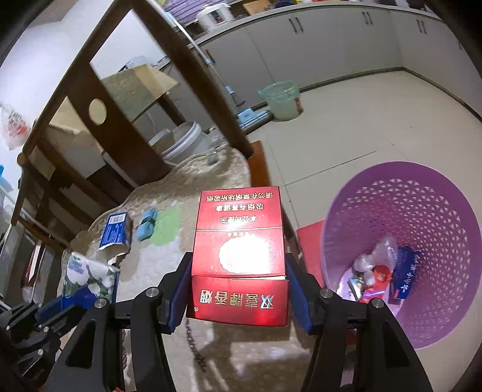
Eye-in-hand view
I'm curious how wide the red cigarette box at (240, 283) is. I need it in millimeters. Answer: The red cigarette box at (240, 283): about 54 mm.
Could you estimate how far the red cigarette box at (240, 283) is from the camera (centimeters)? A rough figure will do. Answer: The camera is 9 cm from the red cigarette box at (240, 283).
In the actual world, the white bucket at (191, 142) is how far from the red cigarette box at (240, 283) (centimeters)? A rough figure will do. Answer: Estimated: 86 cm.
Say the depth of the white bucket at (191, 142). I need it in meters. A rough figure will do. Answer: 0.84 m, roughly.
